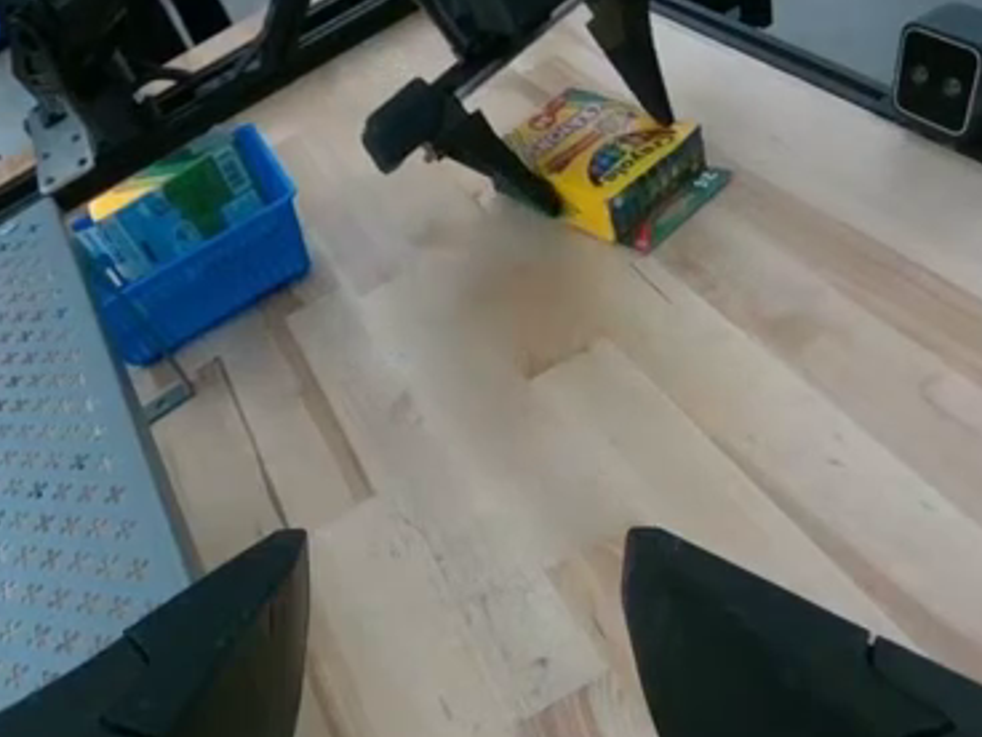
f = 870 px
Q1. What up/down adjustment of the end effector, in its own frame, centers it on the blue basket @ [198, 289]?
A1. down 0.050m

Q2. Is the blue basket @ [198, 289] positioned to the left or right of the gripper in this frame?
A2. left

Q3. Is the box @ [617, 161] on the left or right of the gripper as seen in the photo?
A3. right

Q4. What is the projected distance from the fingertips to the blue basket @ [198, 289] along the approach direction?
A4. 0.394m

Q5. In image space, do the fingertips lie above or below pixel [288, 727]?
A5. above

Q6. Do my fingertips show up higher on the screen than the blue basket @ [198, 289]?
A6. no

